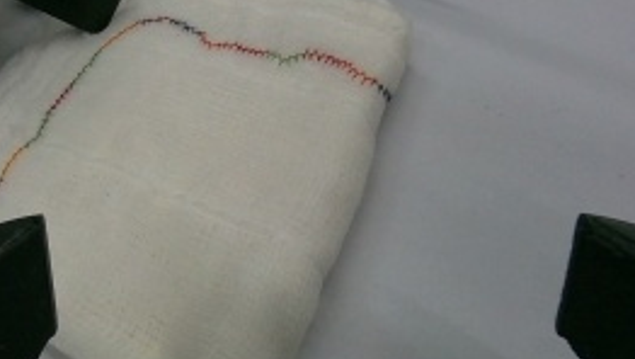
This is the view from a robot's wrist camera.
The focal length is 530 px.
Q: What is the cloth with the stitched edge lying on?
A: The cloth is lying on a pale grey surface.
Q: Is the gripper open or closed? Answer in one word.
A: Open
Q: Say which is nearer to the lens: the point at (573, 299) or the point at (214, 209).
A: The point at (573, 299) is nearer the lens.
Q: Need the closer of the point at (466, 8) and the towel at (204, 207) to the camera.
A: The towel at (204, 207) is closest.
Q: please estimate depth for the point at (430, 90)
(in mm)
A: Looks like 180 millimetres.
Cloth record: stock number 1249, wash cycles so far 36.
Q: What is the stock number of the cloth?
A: 1249
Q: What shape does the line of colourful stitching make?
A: A curved, wavy line
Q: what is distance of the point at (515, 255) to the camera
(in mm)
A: It's 144 millimetres away.
